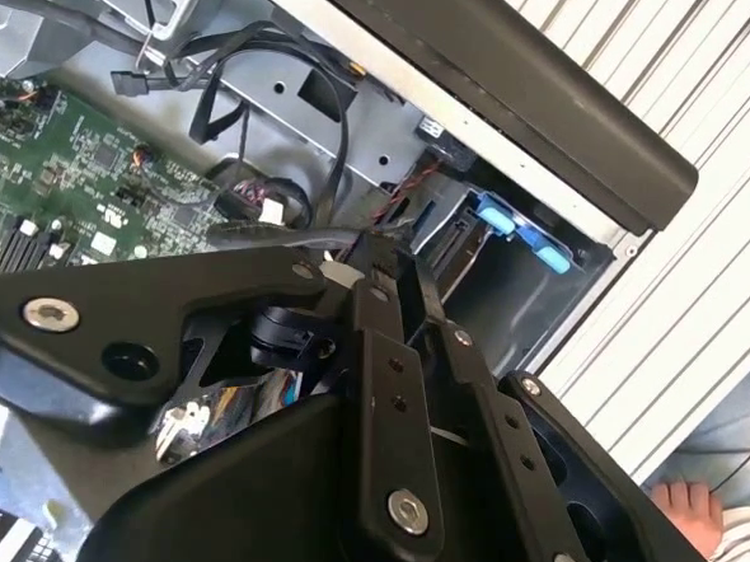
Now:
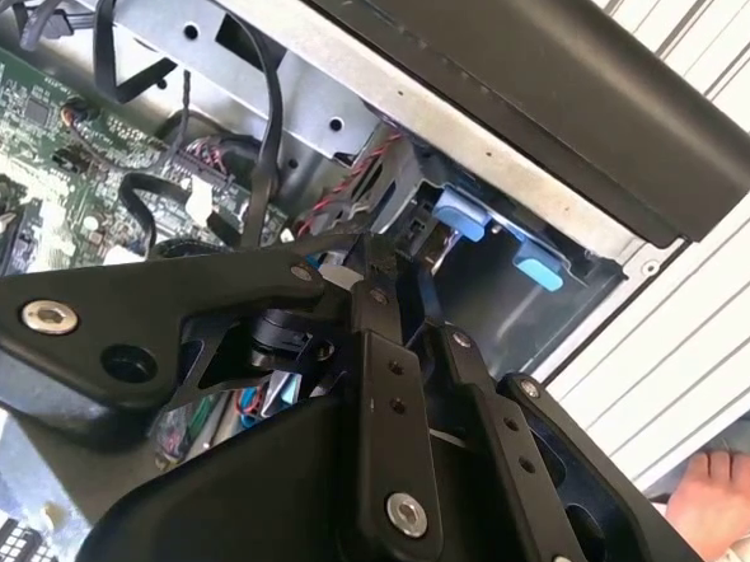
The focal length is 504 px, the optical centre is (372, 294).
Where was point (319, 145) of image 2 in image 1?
[370, 176]
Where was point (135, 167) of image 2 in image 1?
[185, 203]
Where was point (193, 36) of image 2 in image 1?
[280, 91]
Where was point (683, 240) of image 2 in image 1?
[652, 230]
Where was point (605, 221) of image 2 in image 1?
[599, 215]
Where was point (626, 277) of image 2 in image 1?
[615, 258]
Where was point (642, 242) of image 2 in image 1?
[625, 231]
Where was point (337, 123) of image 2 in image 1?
[384, 159]
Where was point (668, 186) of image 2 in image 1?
[639, 189]
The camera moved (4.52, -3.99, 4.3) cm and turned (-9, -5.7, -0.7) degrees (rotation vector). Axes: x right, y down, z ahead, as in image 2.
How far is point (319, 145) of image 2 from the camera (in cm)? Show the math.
Match in image 1: (370, 176)
Lens distortion: small
With the camera's turn undone = (370, 176) rotated by (9, 5.7, 0.7) degrees = (424, 88)
Parallax in x = 424 - 319 = 105 px
Pixels from centre = 424 - 372 = 52 px
Depth = (focal length * move right - pixels from centre * move ahead) / parallax = (504 * 4.52 - 52 * 4.3) / 105 = (2278.08 - 223.6) / 105 = 2054.48 / 105 = 19.6 cm
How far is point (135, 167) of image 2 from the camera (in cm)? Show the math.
Match in image 1: (185, 203)
Lens distortion: small
With the camera's turn undone = (185, 203) rotated by (9, 5.7, 0.7) degrees = (235, 120)
Parallax in x = 235 - 135 = 100 px
Pixels from centre = 235 - 372 = -137 px
Depth = (focal length * move right - pixels from centre * move ahead) / parallax = (504 * 4.52 - (-137) * 4.3) / 100 = (2278.08 - (-589.1)) / 100 = 2867.18 / 100 = 28.7 cm
